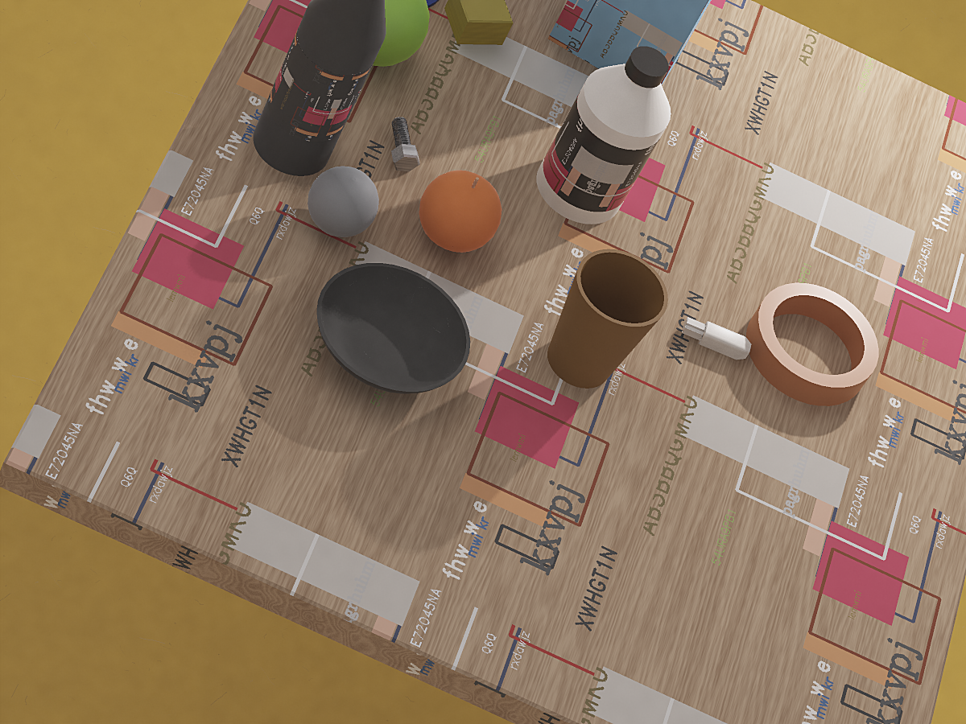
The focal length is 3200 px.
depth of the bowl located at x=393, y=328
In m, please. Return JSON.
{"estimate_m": 2.33}
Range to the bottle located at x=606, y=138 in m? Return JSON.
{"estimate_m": 2.39}
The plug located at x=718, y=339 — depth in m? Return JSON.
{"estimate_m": 2.42}
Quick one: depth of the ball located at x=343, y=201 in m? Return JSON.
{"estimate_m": 2.33}
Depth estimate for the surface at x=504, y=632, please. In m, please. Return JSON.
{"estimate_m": 2.20}
